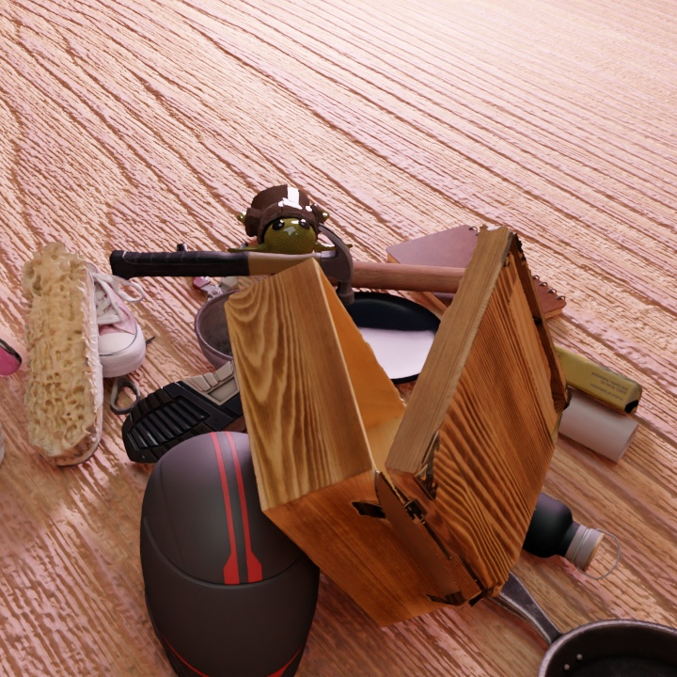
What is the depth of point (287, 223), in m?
1.239
